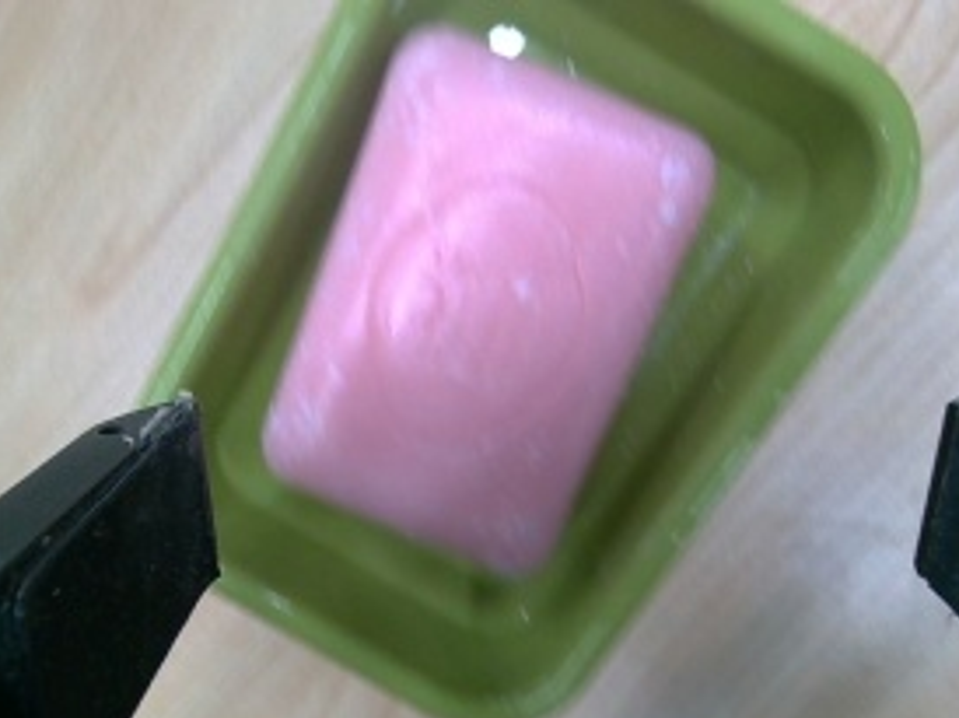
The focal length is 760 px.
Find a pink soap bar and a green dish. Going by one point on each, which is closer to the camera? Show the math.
Pink soap bar: pixel (526, 201), depth ≈ 11.3 cm
Green dish: pixel (484, 646), depth ≈ 15.0 cm
Comparison: 11.3 < 15.0
Closer to the camera: pink soap bar
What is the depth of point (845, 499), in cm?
15.9
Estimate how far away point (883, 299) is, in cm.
15.0
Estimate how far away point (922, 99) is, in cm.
14.2
